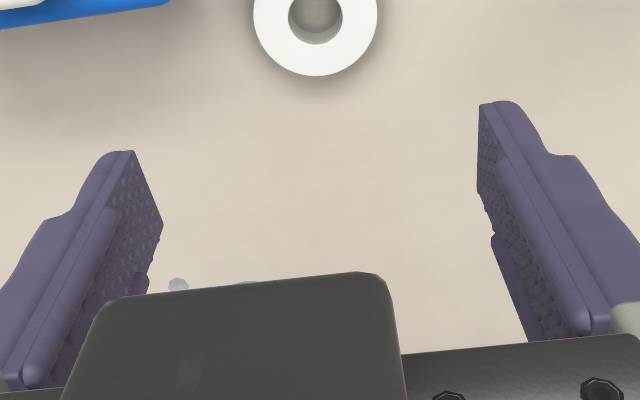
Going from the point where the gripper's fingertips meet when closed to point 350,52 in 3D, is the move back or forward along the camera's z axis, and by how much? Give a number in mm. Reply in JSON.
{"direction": "forward", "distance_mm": 135}

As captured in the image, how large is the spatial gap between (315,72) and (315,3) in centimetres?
3.6

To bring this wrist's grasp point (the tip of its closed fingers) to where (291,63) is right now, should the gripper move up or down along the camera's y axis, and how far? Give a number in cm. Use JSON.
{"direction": "up", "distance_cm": 6.5}

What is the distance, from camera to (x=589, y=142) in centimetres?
34.8

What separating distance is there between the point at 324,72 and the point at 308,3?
1.47 inches

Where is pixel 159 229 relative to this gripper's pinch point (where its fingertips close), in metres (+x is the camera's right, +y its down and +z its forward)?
(-0.045, 0.018, 0.007)

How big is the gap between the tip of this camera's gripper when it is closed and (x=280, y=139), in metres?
0.190

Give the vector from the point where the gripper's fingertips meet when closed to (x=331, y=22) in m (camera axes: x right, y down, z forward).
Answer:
(0.009, -0.088, 0.143)

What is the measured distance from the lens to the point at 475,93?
32.7 centimetres

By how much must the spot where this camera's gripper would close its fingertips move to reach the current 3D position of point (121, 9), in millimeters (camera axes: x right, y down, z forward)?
(-82, -73, 77)

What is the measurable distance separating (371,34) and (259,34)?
59 mm

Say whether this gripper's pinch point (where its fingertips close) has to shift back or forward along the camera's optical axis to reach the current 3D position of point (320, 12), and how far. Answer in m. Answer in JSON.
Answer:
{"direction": "forward", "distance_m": 0.140}

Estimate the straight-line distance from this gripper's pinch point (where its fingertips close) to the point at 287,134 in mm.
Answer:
188

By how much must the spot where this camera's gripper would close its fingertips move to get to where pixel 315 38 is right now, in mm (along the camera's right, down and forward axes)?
(0, -79, 140)

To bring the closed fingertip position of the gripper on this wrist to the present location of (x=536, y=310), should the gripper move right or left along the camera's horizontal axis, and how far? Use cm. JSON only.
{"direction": "right", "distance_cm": 4.8}

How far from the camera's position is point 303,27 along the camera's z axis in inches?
11.91

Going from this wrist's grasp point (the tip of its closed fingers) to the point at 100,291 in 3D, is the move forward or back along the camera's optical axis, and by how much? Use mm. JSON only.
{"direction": "back", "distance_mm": 33}

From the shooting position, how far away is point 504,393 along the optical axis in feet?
0.219

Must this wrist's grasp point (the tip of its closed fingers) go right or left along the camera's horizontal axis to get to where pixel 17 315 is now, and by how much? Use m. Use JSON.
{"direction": "left", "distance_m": 0.054}

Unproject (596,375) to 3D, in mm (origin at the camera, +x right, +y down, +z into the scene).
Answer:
(34, 21, 67)
